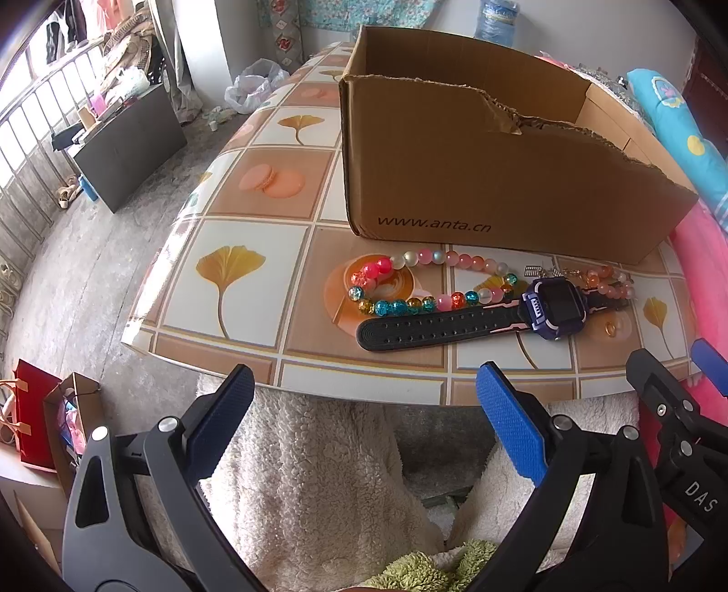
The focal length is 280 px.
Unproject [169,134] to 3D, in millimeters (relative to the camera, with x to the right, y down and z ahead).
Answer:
(-1006, -794, 996)

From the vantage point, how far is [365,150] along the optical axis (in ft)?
0.418

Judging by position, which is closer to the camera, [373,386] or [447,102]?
[447,102]

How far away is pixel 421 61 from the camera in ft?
0.771

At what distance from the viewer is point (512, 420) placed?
0.074m

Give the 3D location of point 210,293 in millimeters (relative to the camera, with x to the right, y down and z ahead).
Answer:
(-107, 2, 170)

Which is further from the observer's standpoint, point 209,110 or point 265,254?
point 209,110

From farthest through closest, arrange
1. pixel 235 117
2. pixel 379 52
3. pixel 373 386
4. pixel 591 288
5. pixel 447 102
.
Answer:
pixel 235 117 > pixel 379 52 > pixel 591 288 > pixel 373 386 > pixel 447 102

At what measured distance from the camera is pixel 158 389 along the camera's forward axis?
1.904 ft

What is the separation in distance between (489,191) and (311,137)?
200 mm

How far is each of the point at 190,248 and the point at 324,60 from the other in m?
0.488

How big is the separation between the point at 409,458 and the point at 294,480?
492mm

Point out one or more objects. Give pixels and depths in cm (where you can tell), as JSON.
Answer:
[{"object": "pink-orange bead bracelet", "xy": [607, 282]}, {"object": "multicoloured bead bracelet", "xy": [400, 291]}, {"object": "tiled-pattern table", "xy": [254, 255], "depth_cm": 18.5}, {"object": "gold ring", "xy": [609, 329]}, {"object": "open cardboard box", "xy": [477, 182], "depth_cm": 13.9}, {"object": "dark cabinet", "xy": [131, 137]}]

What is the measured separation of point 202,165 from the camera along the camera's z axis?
101.7cm

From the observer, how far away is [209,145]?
1099 millimetres

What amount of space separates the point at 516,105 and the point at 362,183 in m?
0.290

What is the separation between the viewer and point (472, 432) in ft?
1.802

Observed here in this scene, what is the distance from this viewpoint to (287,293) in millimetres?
172
